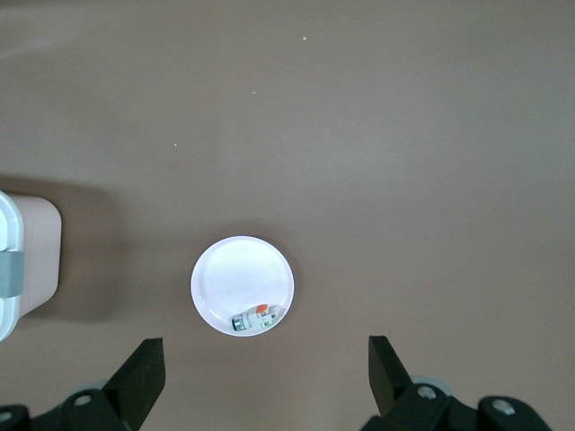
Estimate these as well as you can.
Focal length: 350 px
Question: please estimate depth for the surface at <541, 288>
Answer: 0.639 m

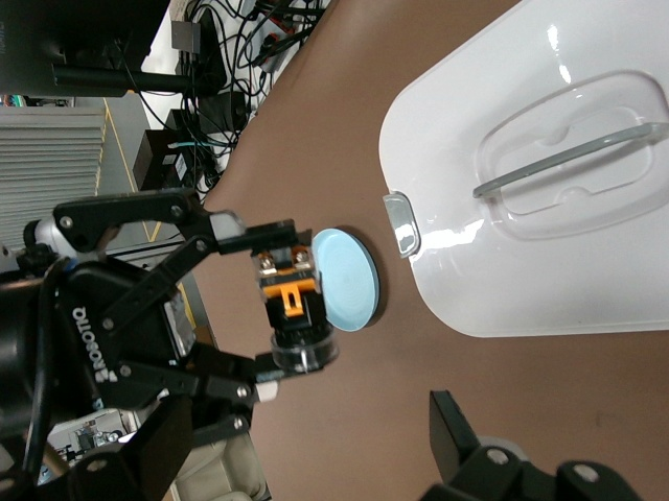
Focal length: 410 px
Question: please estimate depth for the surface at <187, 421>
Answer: 0.147 m

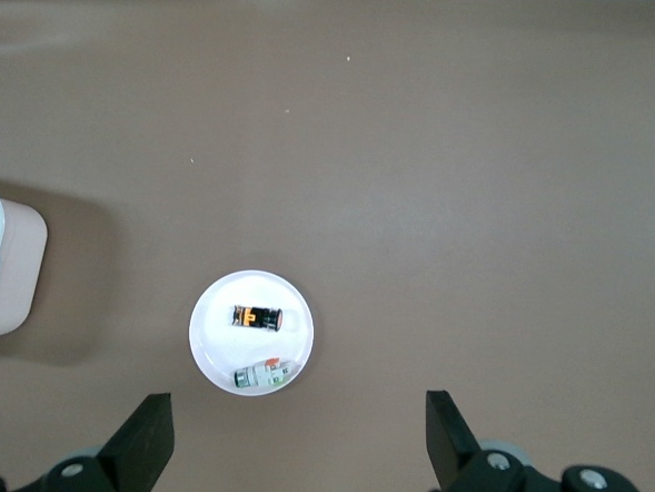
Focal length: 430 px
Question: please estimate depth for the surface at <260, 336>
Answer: 0.652 m

